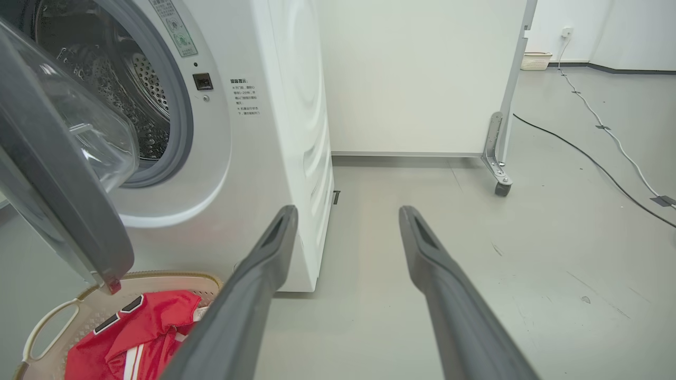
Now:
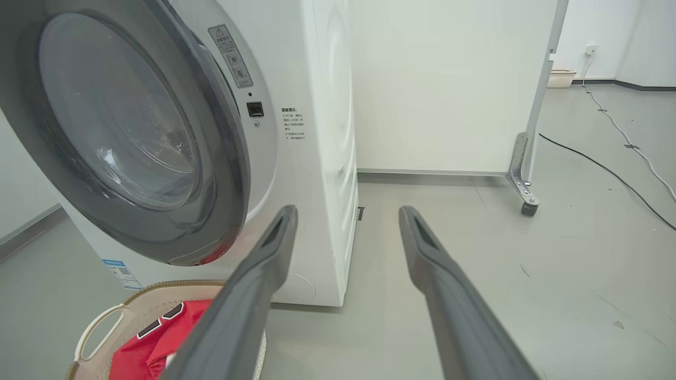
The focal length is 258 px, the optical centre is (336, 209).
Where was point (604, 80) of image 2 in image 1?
[578, 63]
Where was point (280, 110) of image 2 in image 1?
[229, 81]
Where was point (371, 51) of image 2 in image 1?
[342, 26]
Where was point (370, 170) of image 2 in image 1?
[345, 152]
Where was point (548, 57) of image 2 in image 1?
[523, 34]
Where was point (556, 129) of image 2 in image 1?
[531, 111]
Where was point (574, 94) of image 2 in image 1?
[550, 76]
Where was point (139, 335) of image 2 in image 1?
[96, 331]
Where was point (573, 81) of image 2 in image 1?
[549, 64]
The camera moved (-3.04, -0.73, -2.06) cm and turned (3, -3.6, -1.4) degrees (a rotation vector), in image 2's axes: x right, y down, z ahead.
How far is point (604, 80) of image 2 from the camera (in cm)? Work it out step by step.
Match in image 1: (578, 63)
Lens distortion: too large to triangulate
Depth ~ 229.5 cm
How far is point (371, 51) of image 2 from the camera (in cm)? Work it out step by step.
Match in image 1: (342, 26)
Lens distortion: small
With the camera's turn undone = (342, 26) rotated by (-3, 3.6, 1.4) degrees = (362, 45)
Disparity in x = 362 - 371 = -9 px, too small to triangulate
Depth ~ 77.1 cm
